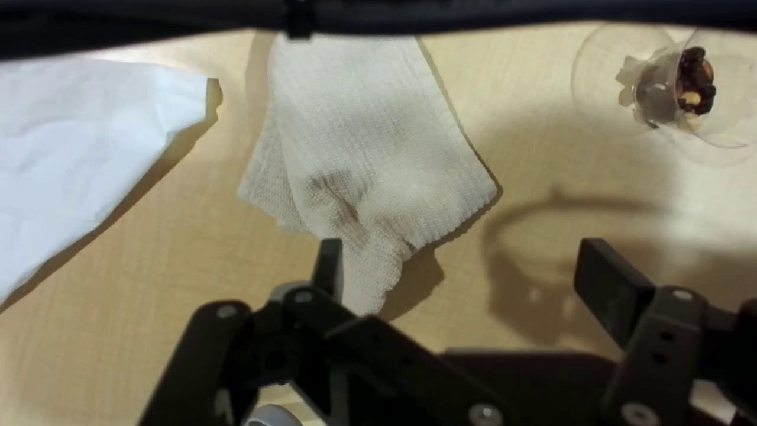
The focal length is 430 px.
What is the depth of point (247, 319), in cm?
10.6
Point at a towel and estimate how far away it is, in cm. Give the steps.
Position in the image: (378, 148)
Edge pixels: (269, 56), (443, 237)
Size in pixels = √((443 - 269)² + (237 - 56)²) = 251 px
Actual size ≈ 17.4 cm
Distance from the camera = focal length × actual size / size in pixels = 430 × 17.4 / 251 = 29.8 cm
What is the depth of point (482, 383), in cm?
8.1
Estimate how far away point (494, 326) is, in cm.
36.7
